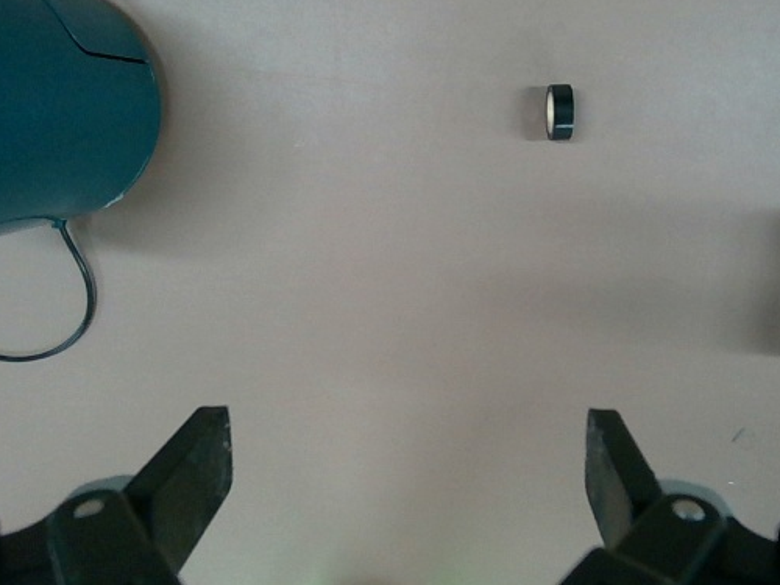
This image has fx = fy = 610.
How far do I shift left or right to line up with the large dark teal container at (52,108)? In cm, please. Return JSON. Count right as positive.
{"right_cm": -27.6}
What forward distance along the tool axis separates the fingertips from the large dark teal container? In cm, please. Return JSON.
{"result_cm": 28.2}
